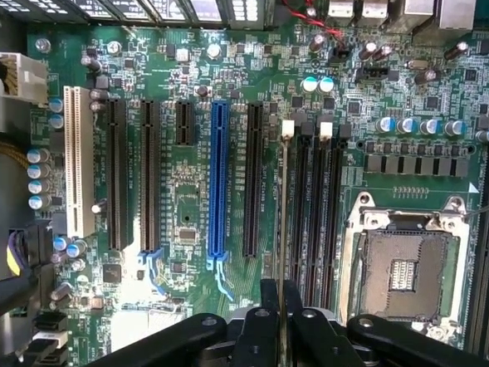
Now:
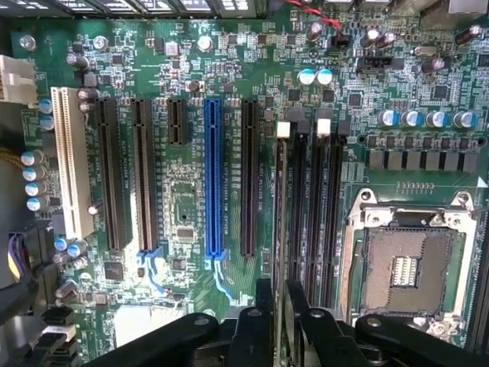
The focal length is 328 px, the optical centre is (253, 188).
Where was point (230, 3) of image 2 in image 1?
[241, 13]
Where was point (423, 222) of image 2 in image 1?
[419, 225]
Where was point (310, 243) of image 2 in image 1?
[310, 246]
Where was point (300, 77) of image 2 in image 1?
[303, 84]
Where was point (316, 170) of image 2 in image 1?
[318, 174]
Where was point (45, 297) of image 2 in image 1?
[39, 299]
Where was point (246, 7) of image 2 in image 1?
[255, 18]
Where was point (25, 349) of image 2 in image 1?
[12, 357]
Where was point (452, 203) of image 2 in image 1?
[446, 207]
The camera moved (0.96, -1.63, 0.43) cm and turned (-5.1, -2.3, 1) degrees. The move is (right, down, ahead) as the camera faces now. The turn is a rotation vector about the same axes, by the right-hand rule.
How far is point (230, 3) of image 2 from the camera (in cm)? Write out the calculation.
Match in image 1: (241, 13)
Lens distortion: small
Without the rotation = (241, 13) rotated by (5.1, 2.3, -1) degrees = (250, -26)
Disparity in y = -26 − 3 = -29 px
Pixels from centre = -26 − 188 = -214 px
Depth = (focal length × move down − pixels from centre × move ahead) / disparity = (328 × (-1.63) − (-214) × 0.43) / (-29) = (-534.64 − (-92.02)) / (-29) = -442.62 / (-29) = 15.3 cm
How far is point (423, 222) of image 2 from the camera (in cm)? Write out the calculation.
Match in image 1: (419, 225)
Lens distortion: small
Without the rotation = (419, 225) rotated by (5.1, 2.3, -1) degrees = (435, 193)
Disparity in y = 193 − 222 = -29 px
Pixels from centre = 193 − 188 = 5 px
Depth = (focal length × move down − pixels from centre × move ahead) / disparity = (328 × (-1.63) − 5 × 0.43) / (-29) = (-534.64 − 2.15) / (-29) = -536.79 / (-29) = 18.5 cm
